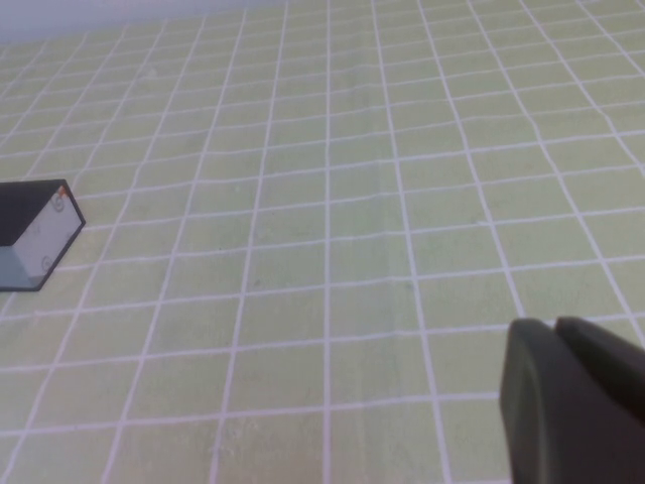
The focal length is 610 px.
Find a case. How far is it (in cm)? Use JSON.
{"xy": [35, 227], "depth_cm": 37.1}
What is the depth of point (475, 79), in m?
0.503
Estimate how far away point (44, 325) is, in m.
0.350
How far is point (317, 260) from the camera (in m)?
0.360
